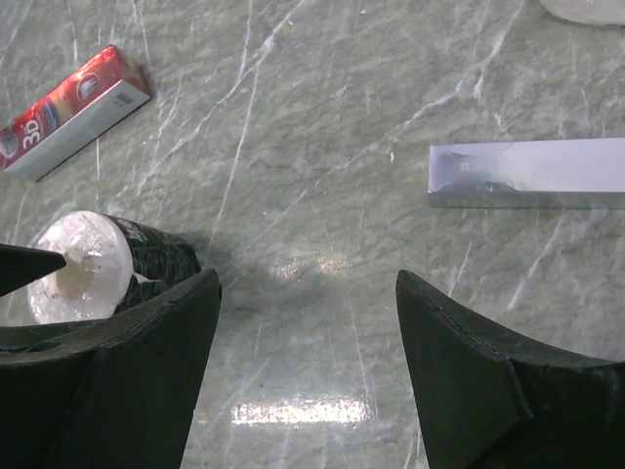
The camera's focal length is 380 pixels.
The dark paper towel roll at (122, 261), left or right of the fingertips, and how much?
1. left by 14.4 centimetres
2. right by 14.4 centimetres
1.
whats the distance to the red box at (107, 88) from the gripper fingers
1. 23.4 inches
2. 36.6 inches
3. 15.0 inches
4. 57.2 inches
3.
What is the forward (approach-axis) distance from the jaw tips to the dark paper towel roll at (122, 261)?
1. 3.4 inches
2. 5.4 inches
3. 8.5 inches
1.
